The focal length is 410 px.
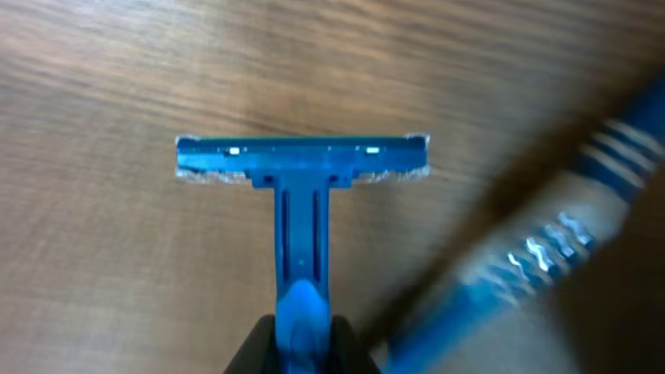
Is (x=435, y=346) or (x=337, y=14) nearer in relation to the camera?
(x=337, y=14)

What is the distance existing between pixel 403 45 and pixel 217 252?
0.230ft

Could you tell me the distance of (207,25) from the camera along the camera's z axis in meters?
0.082

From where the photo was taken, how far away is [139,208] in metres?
0.103

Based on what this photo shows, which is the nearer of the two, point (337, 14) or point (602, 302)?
point (337, 14)

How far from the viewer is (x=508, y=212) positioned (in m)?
0.105

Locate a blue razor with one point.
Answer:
(302, 164)

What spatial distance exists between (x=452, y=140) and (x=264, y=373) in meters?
0.063

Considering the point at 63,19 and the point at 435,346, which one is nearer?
the point at 63,19

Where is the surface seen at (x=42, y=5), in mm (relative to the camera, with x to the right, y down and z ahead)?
(-59, -37, 79)

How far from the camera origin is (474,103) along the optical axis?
91 mm

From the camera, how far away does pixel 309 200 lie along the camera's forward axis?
0.240 ft

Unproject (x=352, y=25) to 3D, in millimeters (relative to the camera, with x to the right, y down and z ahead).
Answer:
(4, -32, 83)

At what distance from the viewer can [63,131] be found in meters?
0.092

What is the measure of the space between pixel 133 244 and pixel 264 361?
5.9cm

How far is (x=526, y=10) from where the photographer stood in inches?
3.24

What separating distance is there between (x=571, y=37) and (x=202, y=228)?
9.4 cm

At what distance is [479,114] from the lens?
0.093 meters
